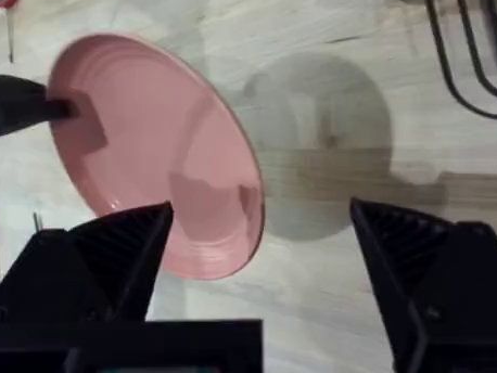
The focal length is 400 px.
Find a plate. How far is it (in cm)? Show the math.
Position in the image: (153, 145)
Edge pixels: (55, 66), (260, 239)
Size in pixels = √((260 − 55)² + (239 − 66)²) = 268 px
Actual size ≈ 16.9 cm
Distance = focal length × actual size / size in pixels = 400 × 16.9 / 268 = 25.2 cm
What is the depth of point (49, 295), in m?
0.123
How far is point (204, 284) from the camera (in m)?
0.453
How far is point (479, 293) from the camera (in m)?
0.118
